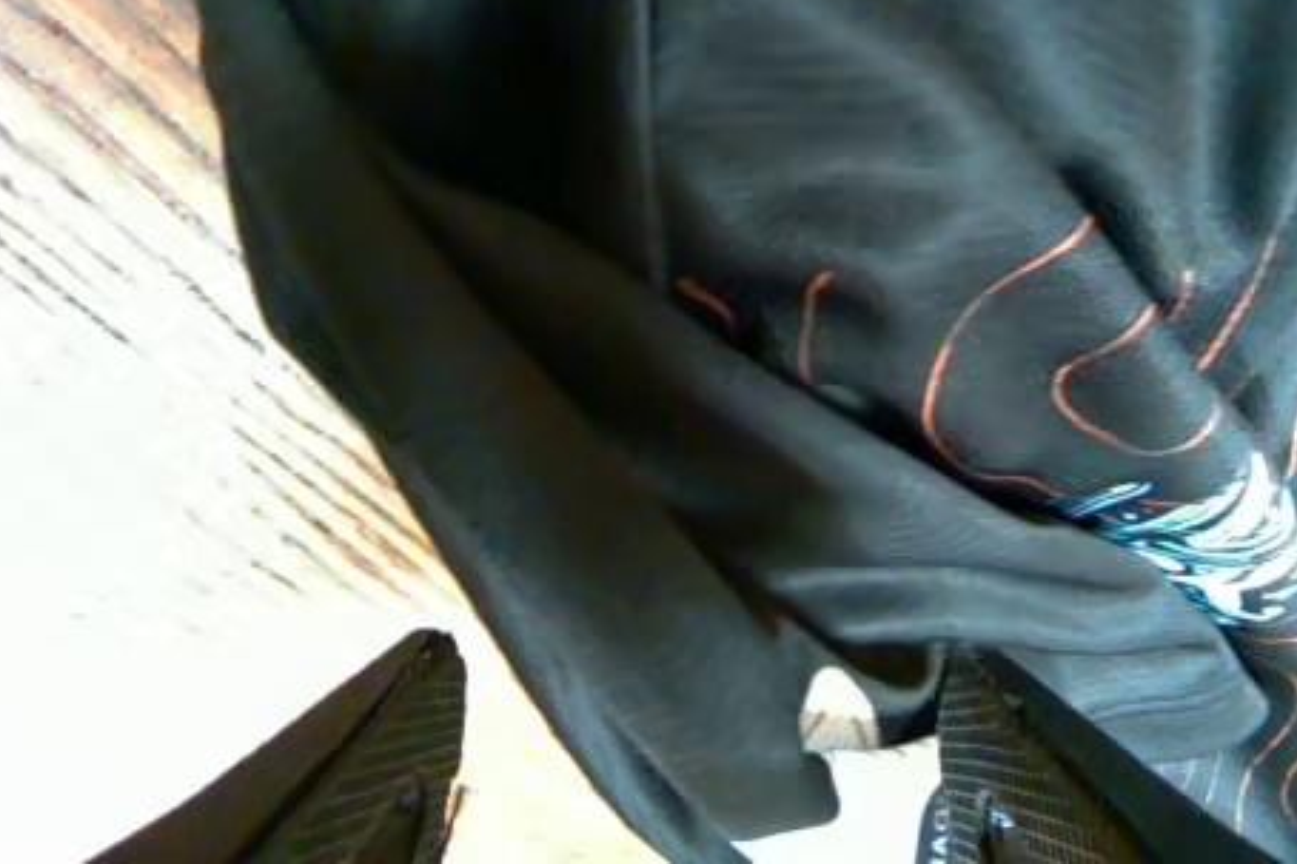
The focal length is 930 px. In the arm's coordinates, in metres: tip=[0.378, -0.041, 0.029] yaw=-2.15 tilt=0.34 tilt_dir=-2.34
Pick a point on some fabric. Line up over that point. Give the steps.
Fabric: at (893, 292)
Spot straight below the gripper: (613, 470)
Gap right in the image ~ 0.031 m
Gap up in the image ~ 0.029 m
Image right, in the arm's axes = (cos(yaw), sin(yaw)) = (cos(-2.15), sin(-2.15)) = (-0.547, -0.837)
Image up, in the arm's axes = (-sin(yaw), cos(yaw)) = (0.837, -0.547)
Move = gap right * image right + gap up * image up = 0.031 * (-0.547, -0.837) + 0.029 * (0.837, -0.547) = (0.007, -0.042) m
Target = tip + move = (0.378, -0.041) + (0.007, -0.042) = (0.385, -0.083) m
Length of the move = sqrt(0.007**2 + (-0.042)**2) = 0.043 m
Already lined up (within 0.02 m)? 0.043 >= 0.02, so no
